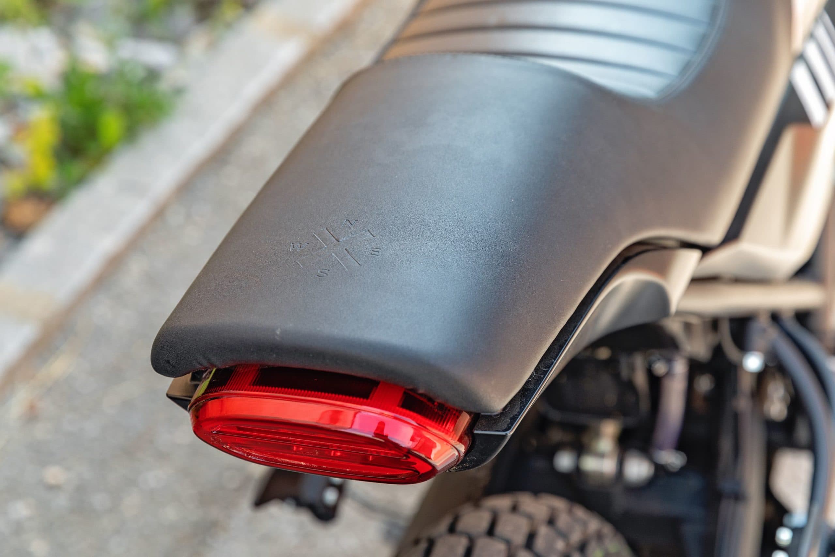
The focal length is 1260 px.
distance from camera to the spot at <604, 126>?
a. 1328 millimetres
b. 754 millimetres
b.
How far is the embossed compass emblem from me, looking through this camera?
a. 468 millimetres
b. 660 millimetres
b.
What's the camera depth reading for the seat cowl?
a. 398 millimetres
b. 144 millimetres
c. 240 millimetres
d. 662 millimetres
d.
